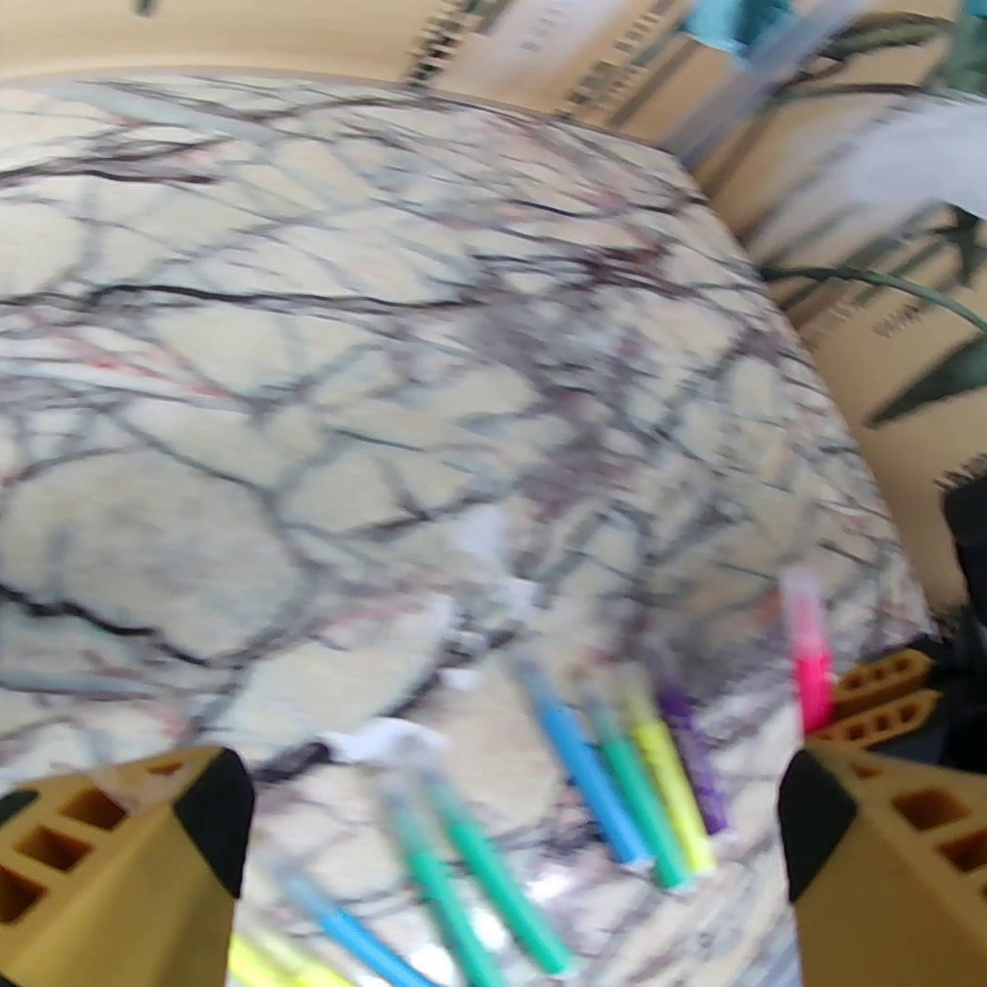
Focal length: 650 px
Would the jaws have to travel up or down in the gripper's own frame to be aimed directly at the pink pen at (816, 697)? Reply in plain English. In the end effector's frame, pointing straight at the pink pen at (816, 697) requires the gripper to move down.
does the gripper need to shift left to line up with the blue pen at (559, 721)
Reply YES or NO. NO
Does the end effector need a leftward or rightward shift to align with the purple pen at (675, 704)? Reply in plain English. I'm going with right.
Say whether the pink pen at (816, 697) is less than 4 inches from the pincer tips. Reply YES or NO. NO
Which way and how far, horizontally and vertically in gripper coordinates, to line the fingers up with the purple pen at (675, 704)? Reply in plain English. It's 3.8 inches to the right and 7.0 inches down.
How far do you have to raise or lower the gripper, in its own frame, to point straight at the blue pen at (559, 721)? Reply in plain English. The up/down offset of the blue pen at (559, 721) from the tool axis, in the gripper's own frame, is 5.8 inches down.
